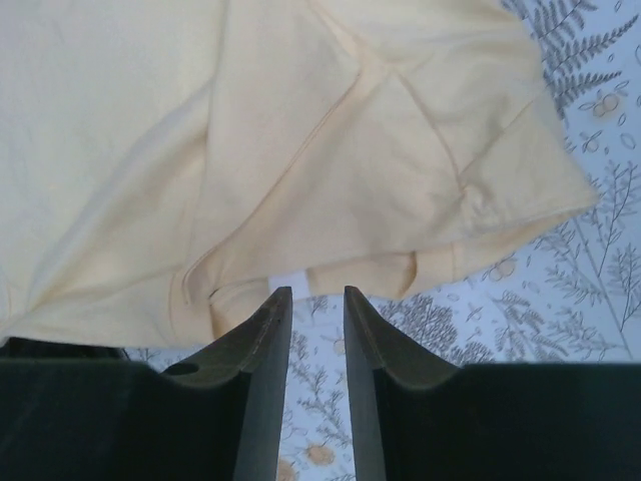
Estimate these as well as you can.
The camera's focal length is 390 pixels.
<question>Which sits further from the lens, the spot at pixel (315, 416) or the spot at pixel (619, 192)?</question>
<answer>The spot at pixel (315, 416).</answer>
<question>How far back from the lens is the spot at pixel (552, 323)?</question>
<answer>25.3 cm from the camera.</answer>
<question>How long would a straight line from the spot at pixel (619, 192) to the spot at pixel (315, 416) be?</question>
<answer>Straight line: 24.7 cm.</answer>
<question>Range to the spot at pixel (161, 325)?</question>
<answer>Its depth is about 26.3 cm.</answer>
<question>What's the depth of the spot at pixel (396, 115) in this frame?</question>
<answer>About 23.6 cm from the camera.</answer>
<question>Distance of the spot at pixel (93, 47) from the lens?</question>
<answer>About 24.9 cm.</answer>
